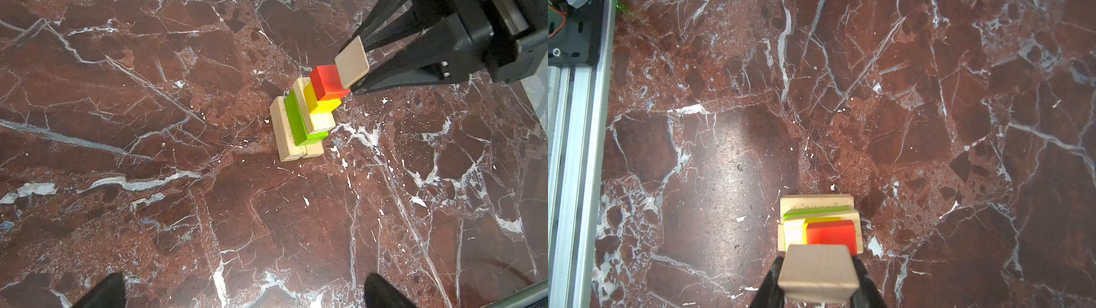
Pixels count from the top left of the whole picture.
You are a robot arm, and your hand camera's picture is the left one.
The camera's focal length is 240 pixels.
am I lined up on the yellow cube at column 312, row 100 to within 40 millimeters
no
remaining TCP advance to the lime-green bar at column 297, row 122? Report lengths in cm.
I'd say 21 centimeters.
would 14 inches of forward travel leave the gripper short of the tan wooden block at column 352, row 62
no
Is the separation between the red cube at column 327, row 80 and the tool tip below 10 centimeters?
no
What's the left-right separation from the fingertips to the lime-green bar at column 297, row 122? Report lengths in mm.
Something like 65 millimeters right.
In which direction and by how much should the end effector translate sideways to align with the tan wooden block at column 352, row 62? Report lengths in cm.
9 centimeters right, roughly.
